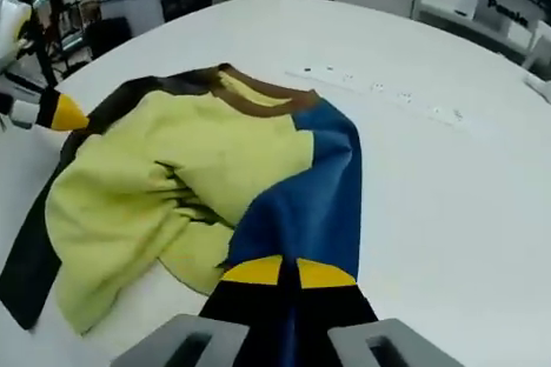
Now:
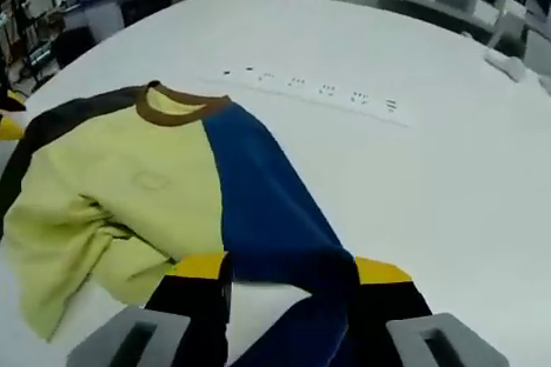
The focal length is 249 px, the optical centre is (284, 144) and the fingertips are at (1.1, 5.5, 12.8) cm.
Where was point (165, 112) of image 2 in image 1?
[252, 101]
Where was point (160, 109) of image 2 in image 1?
[247, 98]
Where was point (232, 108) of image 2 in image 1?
[321, 104]
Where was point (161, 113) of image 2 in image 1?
[249, 102]
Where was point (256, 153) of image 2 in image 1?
[344, 151]
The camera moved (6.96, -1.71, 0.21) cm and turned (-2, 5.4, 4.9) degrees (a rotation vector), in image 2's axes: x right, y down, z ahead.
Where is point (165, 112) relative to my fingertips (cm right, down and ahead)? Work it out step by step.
Same point in image 1: (252, 101)
Lens distortion: too large to triangulate
Depth ≈ 27.1 cm
Right of the camera ≈ -14.2 cm
Down from the camera ≈ -3.8 cm
From the fingertips = (right, down, depth) − fingertips = (-14.2, -3.8, 27.1) − (1.1, 5.5, 12.8) = (-15.3, -9.3, 14.3) cm
Is that point where the fingertips would close? no
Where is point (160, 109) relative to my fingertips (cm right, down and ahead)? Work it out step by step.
Same point in image 1: (247, 98)
Lens distortion: too large to triangulate
Depth ≈ 27.2 cm
Right of the camera ≈ -14.9 cm
Down from the camera ≈ -4.2 cm
From the fingertips = (right, down, depth) − fingertips = (-14.9, -4.2, 27.2) − (1.1, 5.5, 12.8) = (-16.0, -9.7, 14.4) cm
Is that point where the fingertips would close? no
